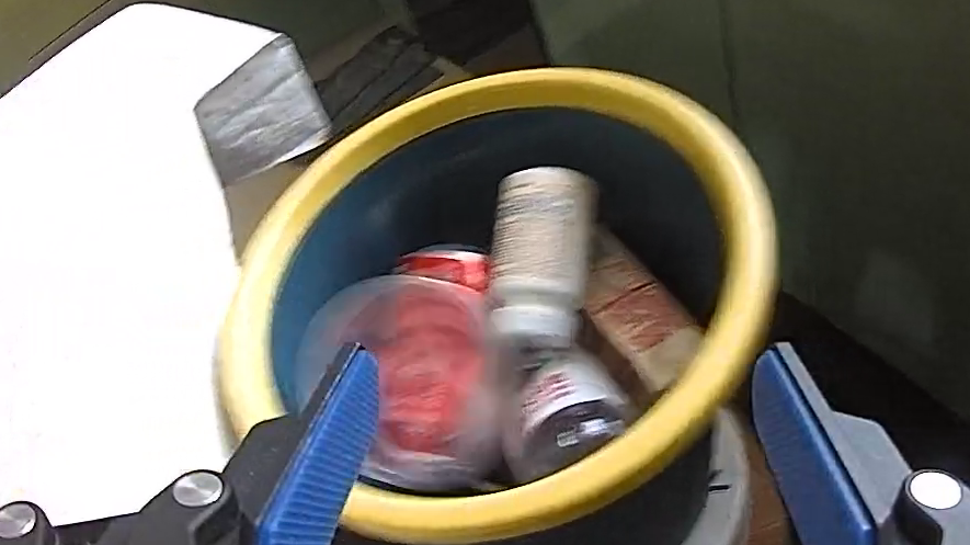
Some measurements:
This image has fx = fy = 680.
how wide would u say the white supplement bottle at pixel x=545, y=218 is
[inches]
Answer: 1.8 in.
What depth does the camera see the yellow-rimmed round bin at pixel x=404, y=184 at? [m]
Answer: 0.354 m.
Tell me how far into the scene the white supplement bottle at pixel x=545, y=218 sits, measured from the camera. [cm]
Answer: 32.8 cm.
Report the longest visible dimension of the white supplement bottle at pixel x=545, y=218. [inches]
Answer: 3.6 in.
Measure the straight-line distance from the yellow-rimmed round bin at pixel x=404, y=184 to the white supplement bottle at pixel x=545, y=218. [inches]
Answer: 3.2 in.
